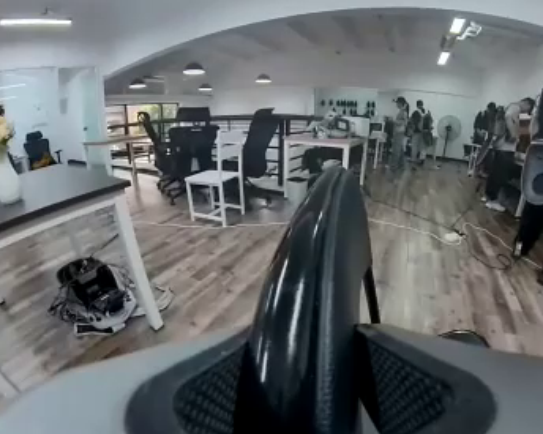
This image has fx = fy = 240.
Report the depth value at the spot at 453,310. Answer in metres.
1.10 metres.

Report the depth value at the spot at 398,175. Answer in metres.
4.12 metres.

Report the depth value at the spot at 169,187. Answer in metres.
3.37 metres.

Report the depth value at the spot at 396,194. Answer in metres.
3.09 metres.

